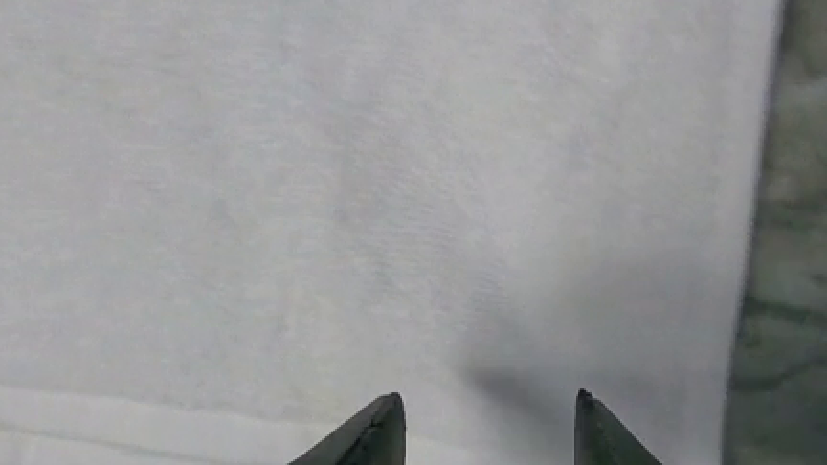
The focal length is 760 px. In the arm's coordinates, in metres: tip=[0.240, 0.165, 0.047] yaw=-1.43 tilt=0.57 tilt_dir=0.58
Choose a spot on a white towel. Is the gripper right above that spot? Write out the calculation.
White towel: at (261, 150)
Where the gripper would land: (531, 348)
Error right in the image: about -0.064 m
Error up in the image: about 0.045 m
Image right, in the arm's axes = (cos(yaw), sin(yaw)) = (cos(-1.43), sin(-1.43)) = (0.140, -0.990)
Image up, in the arm's axes = (-sin(yaw), cos(yaw)) = (0.990, 0.140)
Move = error right * image right + error up * image up = -0.064 * (0.140, -0.990) + 0.045 * (0.990, 0.140) = (0.036, 0.070) m
New position = tip + move = (0.240, 0.165) + (0.036, 0.070) = (0.276, 0.235) m
Distance to move = sqrt(0.036^2 + 0.070^2) = 0.079 m
Lined up (within 0.02 m)? 0.079 >= 0.02, so no
